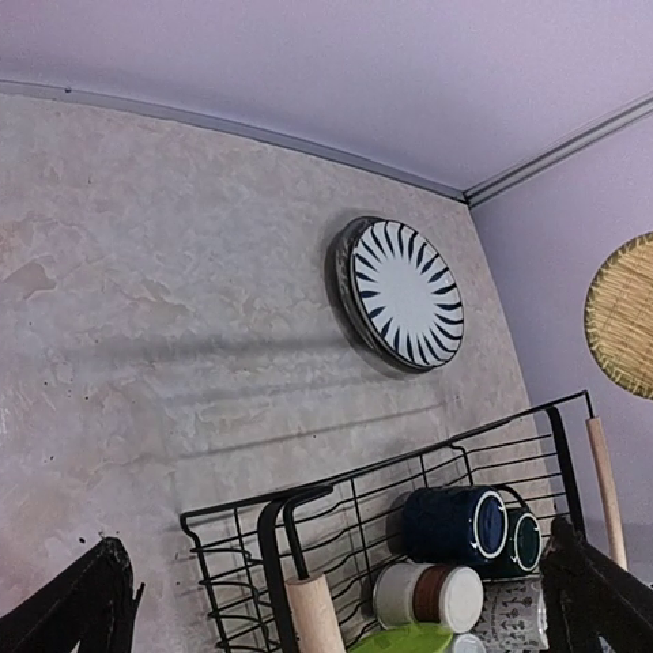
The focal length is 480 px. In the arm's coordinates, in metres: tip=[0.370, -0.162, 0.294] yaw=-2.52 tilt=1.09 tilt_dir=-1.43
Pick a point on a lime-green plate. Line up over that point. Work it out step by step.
Lime-green plate: pixel (419, 635)
Going straight down, the gripper lands at: (69, 536)
Gap right in the image ≈ 0.253 m
Gap up in the image ≈ -0.078 m
Image right, in the arm's axes = (cos(yaw), sin(yaw)) = (cos(-2.52), sin(-2.52)) = (-0.813, -0.582)
Image up, in the arm's axes = (-sin(yaw), cos(yaw)) = (0.582, -0.813)
Move = gap right × image right + gap up × image up = 0.253 × (-0.813, -0.582) + (-0.078) × (0.582, -0.813) = (-0.251, -0.084) m
New position = tip + move = (0.370, -0.162) + (-0.251, -0.084) = (0.119, -0.246) m
Length of the move = √((-0.251)² + (-0.084)²) = 0.265 m
Already lined up (within 0.02 m)? 0.265 ≥ 0.02, so no
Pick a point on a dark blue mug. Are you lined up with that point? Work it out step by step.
Dark blue mug: pixel (453, 524)
Going straight down, the gripper lands at: (69, 536)
Gap right in the image ≈ 0.327 m
Gap up in the image ≈ 0.019 m
Image right, in the arm's axes = (cos(yaw), sin(yaw)) = (cos(-2.52), sin(-2.52)) = (-0.813, -0.582)
Image up, in the arm's axes = (-sin(yaw), cos(yaw)) = (0.582, -0.813)
Move = gap right × image right + gap up × image up = 0.327 × (-0.813, -0.582) + 0.019 × (0.582, -0.813) = (-0.255, -0.206) m
New position = tip + move = (0.370, -0.162) + (-0.255, -0.206) = (0.115, -0.368) m
Length of the move = √((-0.255)² + (-0.206)²) = 0.328 m
Lined up (within 0.02 m)? 0.328 ≥ 0.02, so no
